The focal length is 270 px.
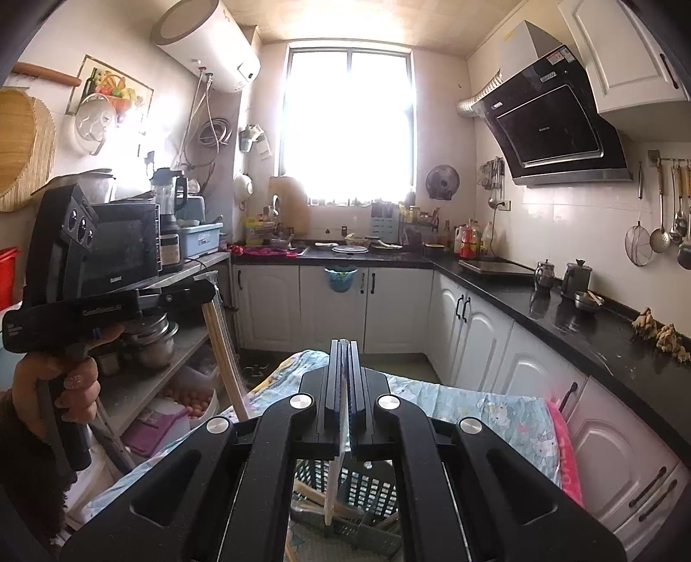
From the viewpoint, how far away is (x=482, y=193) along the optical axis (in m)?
1.835

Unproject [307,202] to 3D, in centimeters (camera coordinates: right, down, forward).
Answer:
(-27.6, -63.5, 197.9)

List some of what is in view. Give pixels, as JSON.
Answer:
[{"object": "pale stick", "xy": [331, 493]}]

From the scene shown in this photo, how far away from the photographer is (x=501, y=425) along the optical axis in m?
0.466

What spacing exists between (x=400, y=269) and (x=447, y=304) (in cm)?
35.7

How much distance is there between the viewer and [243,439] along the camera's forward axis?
0.217 ft

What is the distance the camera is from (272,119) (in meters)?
1.815

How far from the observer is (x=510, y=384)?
75.5 centimetres

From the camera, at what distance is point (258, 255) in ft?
5.027

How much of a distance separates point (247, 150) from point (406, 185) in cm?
128.8

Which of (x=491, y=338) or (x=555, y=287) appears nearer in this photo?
(x=491, y=338)

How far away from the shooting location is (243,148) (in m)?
1.690

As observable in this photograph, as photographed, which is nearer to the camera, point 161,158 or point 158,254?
point 158,254

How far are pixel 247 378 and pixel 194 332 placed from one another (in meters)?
0.491

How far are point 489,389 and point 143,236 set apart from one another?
1.392 metres

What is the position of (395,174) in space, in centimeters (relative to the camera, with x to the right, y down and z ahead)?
(42.2, -89.1, 200.5)

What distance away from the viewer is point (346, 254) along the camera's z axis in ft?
5.429
